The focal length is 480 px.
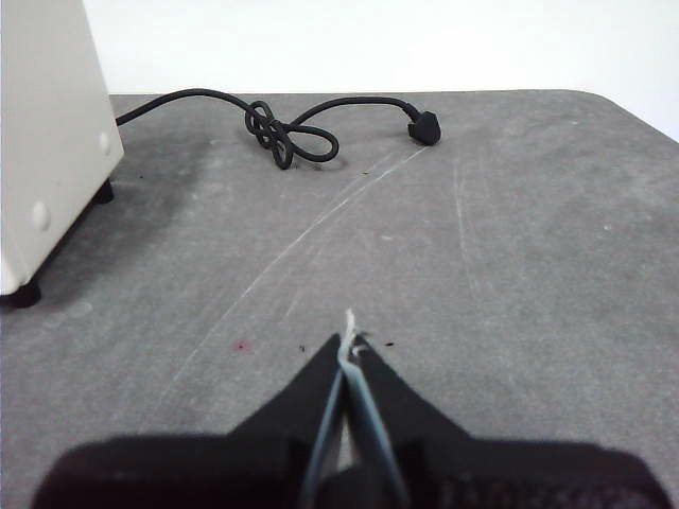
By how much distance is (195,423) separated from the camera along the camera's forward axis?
238 mm

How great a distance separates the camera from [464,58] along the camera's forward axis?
2.202ft

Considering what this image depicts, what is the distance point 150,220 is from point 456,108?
1.379ft

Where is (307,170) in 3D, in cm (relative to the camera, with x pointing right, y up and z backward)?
(-4.1, 8.4, -48.3)

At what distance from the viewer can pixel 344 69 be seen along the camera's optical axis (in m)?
0.679

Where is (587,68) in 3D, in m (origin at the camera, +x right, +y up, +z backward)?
(0.337, 0.260, -0.677)

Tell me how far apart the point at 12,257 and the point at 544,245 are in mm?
353

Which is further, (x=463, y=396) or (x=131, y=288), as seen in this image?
(x=131, y=288)

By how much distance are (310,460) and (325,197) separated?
1.211 ft

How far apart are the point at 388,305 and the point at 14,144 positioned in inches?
9.40

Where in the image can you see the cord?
(280,134)

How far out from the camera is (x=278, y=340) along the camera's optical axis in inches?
11.20

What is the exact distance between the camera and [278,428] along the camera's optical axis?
0.079m

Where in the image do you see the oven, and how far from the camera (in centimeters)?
(48,138), 30.6 centimeters

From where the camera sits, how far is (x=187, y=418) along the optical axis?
9.45 inches

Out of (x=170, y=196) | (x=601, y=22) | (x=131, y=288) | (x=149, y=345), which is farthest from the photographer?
(x=601, y=22)

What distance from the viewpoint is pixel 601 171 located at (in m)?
0.474

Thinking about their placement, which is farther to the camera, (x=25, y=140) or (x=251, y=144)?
(x=251, y=144)

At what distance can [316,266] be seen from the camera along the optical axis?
34.5 cm
